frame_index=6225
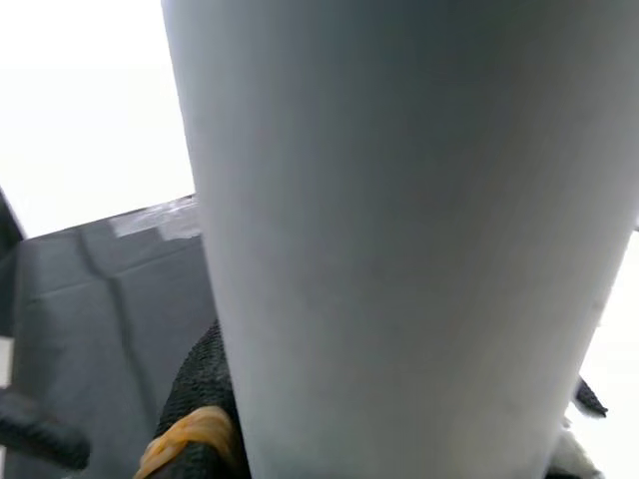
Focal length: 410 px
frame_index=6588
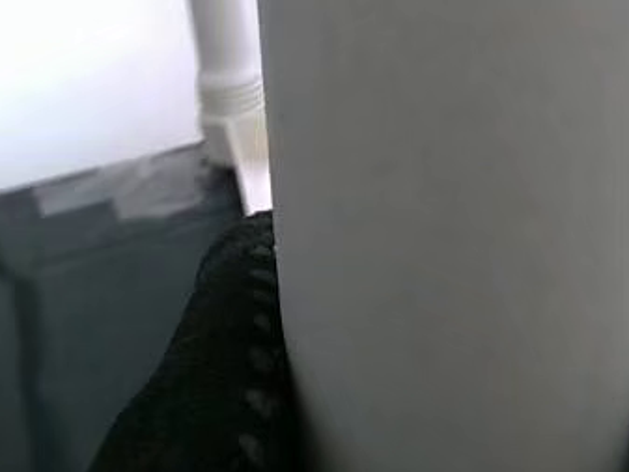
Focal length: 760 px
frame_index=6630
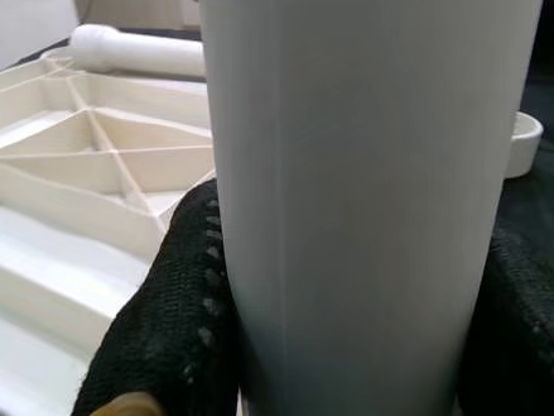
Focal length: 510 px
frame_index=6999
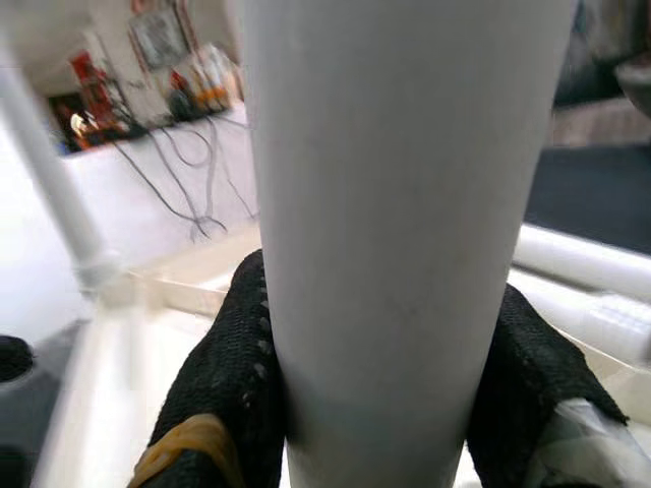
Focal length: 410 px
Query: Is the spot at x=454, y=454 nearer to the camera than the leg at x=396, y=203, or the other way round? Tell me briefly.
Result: The leg at x=396, y=203 is nearer.
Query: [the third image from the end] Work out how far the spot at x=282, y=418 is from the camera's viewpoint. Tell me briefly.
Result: About 6.7 cm from the camera.
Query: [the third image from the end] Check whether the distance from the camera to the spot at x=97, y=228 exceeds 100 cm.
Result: No.
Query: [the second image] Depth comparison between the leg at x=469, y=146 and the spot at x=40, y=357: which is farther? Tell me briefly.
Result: The spot at x=40, y=357, I'd say.
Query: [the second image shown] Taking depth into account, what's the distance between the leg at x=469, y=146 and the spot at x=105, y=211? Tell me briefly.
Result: roughly 43.2 cm
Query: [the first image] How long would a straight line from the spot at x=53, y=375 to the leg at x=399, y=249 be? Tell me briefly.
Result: approx 29.9 cm
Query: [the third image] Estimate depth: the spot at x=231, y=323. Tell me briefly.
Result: 6.6 cm or so.
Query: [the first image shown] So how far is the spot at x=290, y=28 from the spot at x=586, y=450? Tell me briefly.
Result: Approximately 7.0 cm.
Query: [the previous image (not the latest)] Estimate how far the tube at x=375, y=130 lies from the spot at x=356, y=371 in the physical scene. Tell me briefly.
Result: roughly 3.0 cm
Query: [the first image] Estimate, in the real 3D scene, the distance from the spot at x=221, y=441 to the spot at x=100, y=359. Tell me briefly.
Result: My estimate is 25.8 cm.
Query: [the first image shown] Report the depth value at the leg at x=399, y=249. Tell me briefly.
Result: It's roughly 4.3 cm from the lens.
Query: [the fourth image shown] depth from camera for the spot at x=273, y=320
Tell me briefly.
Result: Around 6.1 cm.
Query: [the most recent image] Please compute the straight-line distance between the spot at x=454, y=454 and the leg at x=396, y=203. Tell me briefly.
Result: Looks like 4.6 cm.
